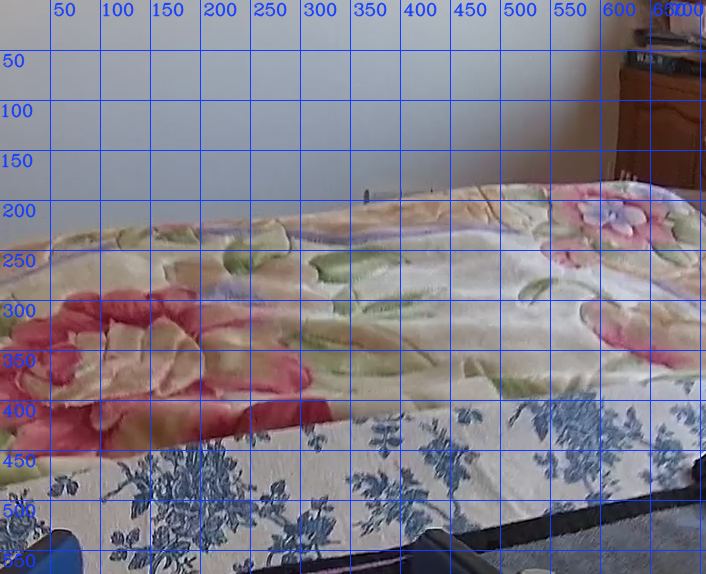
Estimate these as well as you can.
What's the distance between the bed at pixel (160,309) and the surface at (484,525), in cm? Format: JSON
{"result_cm": 34.7}
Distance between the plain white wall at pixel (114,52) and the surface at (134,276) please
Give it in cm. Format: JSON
{"result_cm": 85.8}
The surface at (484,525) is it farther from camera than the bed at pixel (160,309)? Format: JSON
{"result": false}
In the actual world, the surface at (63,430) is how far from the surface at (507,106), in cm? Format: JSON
{"result_cm": 139.6}
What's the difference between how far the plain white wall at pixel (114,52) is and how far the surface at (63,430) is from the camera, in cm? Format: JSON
{"result_cm": 85.8}
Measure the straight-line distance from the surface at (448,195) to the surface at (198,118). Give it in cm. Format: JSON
{"result_cm": 75.4}
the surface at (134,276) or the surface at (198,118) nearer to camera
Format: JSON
{"result": "surface at (134,276)"}
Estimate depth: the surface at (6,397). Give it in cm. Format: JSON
{"result_cm": 39.8}
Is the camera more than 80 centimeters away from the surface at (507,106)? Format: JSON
{"result": true}
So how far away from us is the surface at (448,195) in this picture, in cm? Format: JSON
{"result_cm": 77.1}
